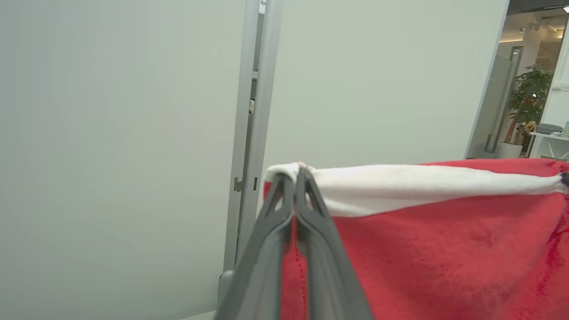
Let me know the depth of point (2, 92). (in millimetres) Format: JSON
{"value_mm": 392}

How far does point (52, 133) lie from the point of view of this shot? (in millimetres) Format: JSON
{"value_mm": 440}

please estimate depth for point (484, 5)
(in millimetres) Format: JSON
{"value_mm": 916}

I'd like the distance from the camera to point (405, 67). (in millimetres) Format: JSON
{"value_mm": 806}

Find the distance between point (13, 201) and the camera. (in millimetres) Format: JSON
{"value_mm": 434}

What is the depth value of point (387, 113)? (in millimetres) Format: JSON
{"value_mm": 822}

